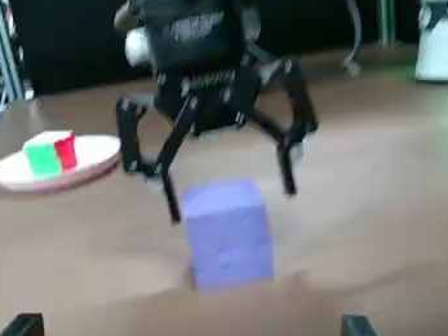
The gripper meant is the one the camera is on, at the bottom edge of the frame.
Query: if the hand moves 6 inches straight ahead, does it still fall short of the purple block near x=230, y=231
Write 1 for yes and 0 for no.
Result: 1
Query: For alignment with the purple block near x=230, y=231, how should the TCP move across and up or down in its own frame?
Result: It's 0.4 inches to the right and 1.1 inches down in the gripper's frame.
